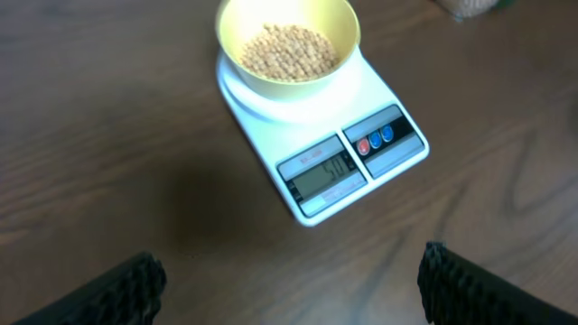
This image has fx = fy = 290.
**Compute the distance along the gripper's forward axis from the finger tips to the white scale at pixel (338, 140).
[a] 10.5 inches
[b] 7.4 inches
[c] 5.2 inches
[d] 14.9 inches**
b

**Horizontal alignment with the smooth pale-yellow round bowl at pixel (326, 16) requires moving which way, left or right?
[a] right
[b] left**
a

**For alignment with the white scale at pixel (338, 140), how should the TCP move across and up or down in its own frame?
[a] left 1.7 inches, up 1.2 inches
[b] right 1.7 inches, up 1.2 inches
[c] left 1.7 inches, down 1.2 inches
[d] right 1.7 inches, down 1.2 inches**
d

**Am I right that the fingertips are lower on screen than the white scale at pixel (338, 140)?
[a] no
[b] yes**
b

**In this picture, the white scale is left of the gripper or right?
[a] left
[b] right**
b

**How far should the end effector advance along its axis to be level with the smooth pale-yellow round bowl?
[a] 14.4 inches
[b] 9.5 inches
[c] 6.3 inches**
b

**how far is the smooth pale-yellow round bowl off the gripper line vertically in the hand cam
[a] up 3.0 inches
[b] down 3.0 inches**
a

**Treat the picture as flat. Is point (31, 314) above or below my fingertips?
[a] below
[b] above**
a

